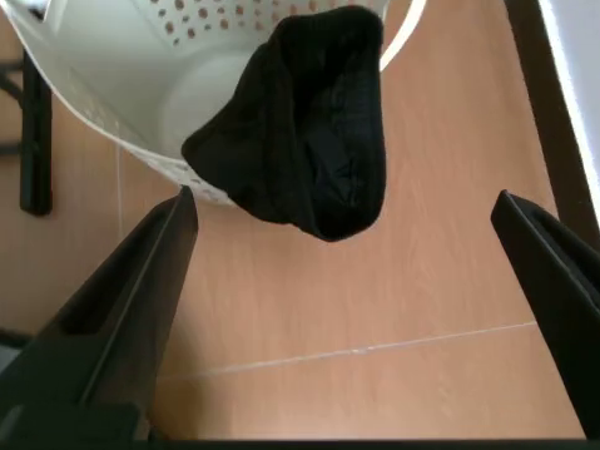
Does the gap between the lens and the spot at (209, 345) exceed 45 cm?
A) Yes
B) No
A)

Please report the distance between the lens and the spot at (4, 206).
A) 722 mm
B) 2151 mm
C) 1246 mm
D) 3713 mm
A)

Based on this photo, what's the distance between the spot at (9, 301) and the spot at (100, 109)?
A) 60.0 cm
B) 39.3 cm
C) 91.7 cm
B)

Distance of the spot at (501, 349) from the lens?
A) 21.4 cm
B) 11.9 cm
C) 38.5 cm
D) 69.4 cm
D)

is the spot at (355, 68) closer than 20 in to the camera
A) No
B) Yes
B)

